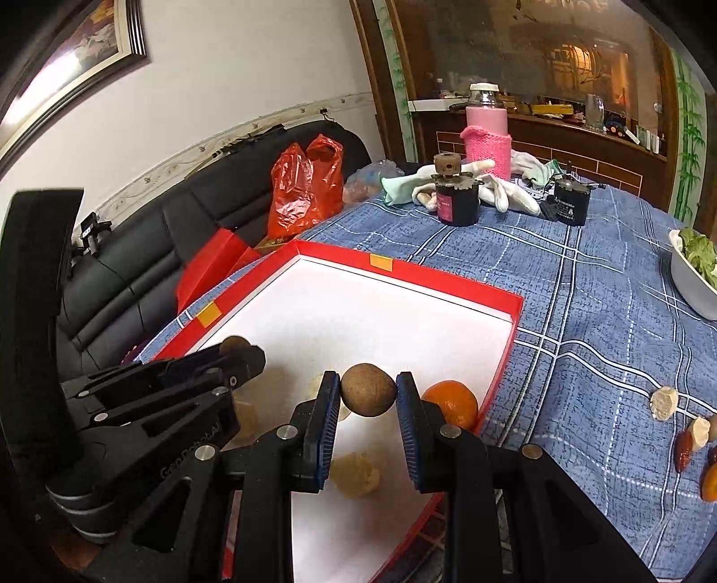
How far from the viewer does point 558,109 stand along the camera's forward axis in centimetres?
67.3

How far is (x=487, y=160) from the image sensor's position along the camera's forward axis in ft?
1.04

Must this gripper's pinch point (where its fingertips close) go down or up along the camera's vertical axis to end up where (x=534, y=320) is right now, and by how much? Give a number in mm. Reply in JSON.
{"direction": "up", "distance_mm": 26}

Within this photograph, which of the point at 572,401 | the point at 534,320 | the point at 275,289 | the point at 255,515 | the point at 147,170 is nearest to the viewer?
the point at 255,515

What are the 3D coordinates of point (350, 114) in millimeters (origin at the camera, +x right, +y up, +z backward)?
(-96, 1200, -1399)

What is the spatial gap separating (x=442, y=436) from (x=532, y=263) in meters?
0.25

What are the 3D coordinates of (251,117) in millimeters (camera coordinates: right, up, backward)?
(-571, 951, -1048)

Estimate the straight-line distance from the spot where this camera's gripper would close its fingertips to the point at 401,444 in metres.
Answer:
0.06

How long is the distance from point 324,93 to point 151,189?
3.528 feet

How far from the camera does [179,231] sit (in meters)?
0.84

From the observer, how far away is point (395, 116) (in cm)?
134.5

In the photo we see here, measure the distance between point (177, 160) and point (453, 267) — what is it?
1293 millimetres

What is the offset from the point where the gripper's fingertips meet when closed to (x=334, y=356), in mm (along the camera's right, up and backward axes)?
(-25, -1, -83)

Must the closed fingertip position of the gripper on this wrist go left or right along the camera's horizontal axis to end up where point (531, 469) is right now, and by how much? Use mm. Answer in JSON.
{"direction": "right", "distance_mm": 43}

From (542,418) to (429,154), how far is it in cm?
144.0

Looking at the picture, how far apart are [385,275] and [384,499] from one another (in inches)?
7.67

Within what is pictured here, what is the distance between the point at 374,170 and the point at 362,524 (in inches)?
44.78

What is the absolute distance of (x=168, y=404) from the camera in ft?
0.27

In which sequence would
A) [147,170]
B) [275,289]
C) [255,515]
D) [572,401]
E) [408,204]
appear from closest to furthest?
[255,515], [572,401], [275,289], [408,204], [147,170]

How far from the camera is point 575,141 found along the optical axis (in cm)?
65.8

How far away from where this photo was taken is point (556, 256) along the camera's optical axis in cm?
24.9

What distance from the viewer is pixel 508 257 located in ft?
0.88

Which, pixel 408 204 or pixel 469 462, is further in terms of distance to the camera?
pixel 408 204

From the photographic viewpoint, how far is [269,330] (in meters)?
0.25

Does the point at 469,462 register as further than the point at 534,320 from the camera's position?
No

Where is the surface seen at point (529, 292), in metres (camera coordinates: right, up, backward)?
(0.150, 0.015, -0.222)

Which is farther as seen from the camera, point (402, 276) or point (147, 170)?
point (147, 170)
